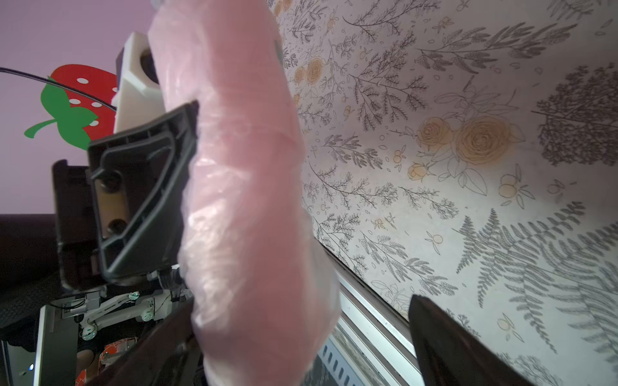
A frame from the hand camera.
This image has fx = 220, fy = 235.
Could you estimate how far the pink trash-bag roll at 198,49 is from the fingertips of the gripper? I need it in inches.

approximately 4.1 in

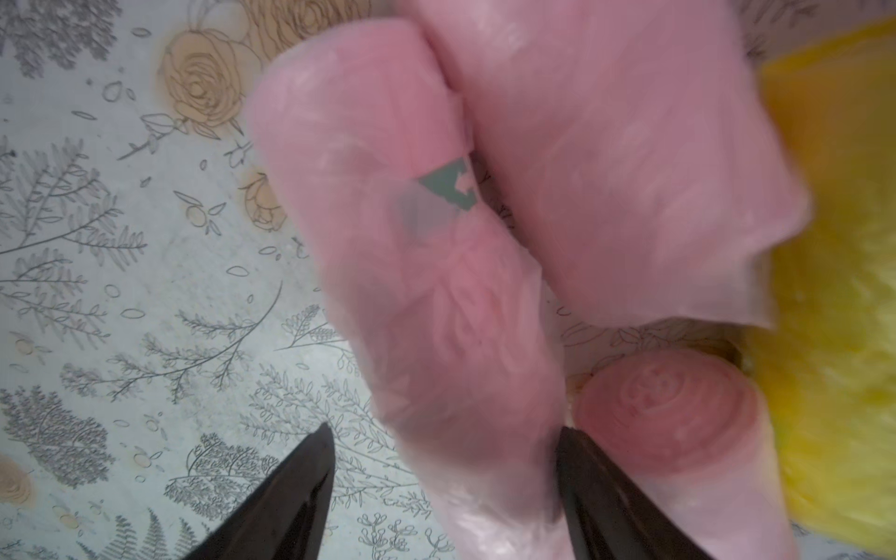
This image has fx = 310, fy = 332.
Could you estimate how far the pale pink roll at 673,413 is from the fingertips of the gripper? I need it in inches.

approximately 2.6 in

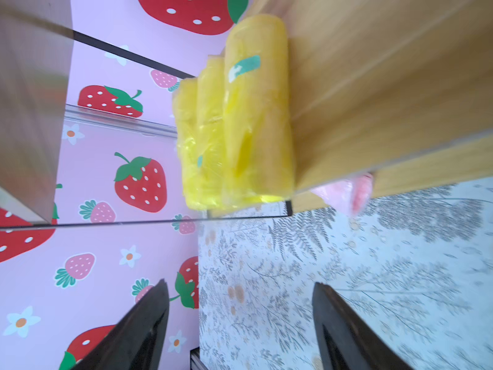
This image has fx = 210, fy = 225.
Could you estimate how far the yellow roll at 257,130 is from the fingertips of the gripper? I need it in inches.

approximately 3.8 in

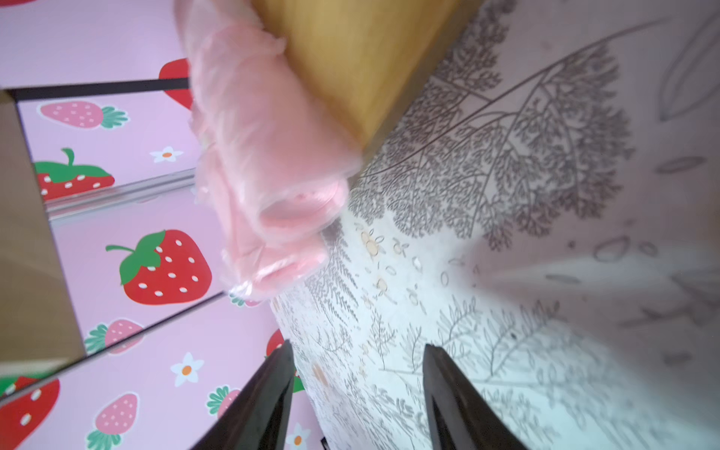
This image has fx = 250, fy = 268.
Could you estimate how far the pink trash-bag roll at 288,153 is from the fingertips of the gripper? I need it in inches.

approximately 3.2 in

